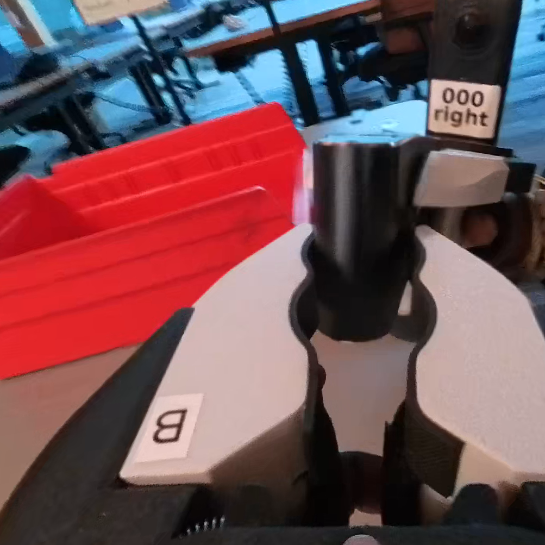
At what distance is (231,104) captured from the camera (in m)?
4.304

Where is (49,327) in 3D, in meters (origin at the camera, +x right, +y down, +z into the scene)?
(-0.155, 0.040, 0.369)

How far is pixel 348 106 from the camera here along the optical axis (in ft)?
9.047

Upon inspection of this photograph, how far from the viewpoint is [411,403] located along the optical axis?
0.228ft

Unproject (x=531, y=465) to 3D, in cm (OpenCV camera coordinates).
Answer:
(3.8, 2.8, 5.7)

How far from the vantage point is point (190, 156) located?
1.590ft

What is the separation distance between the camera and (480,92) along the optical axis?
22.2 centimetres

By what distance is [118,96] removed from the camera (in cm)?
461.7

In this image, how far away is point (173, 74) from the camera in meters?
4.868

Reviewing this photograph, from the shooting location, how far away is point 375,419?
9.32 inches

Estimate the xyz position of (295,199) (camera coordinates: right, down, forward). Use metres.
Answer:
(0.025, -0.062, 0.369)

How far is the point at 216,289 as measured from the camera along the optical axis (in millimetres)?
103
